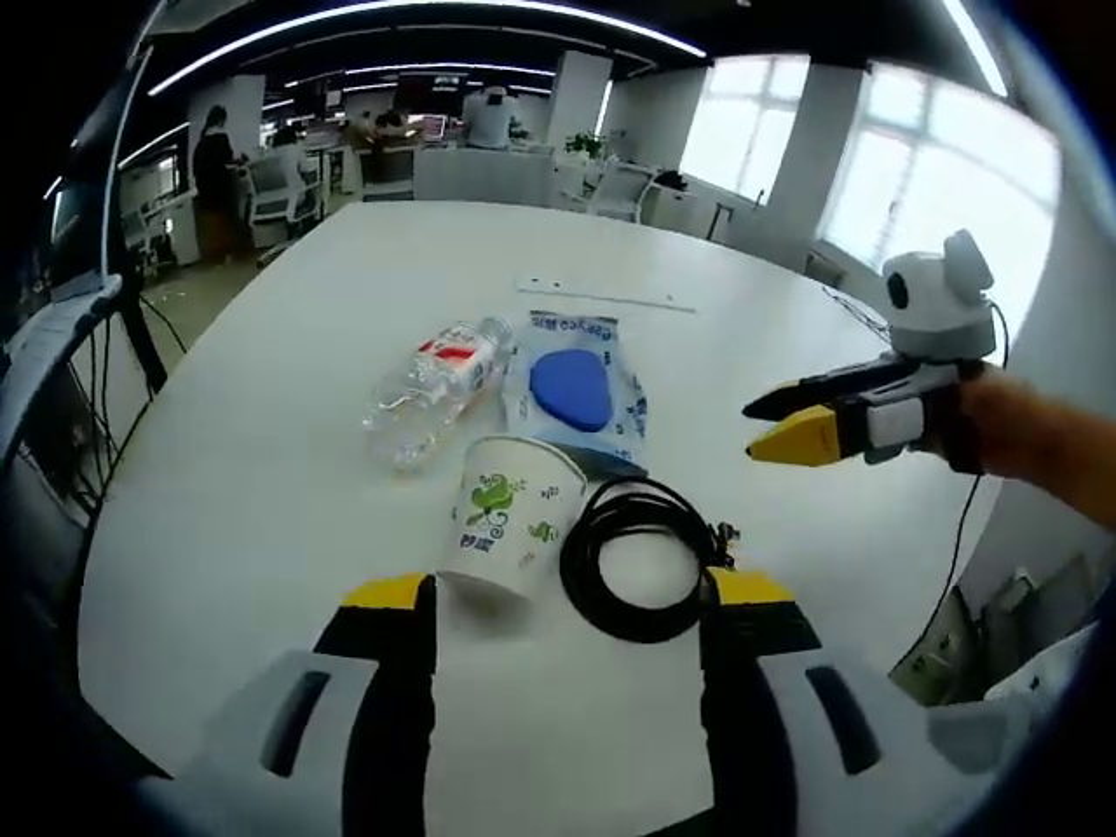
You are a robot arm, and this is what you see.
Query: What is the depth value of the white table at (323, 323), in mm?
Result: 351 mm.
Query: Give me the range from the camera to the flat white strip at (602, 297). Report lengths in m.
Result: 0.520 m.
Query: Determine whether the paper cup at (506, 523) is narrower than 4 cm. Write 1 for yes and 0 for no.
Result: 0
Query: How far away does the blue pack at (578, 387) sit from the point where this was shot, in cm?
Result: 33.3 cm.
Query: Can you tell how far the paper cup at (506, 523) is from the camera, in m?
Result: 0.170 m.
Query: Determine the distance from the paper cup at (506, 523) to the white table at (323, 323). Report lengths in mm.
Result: 353 mm.
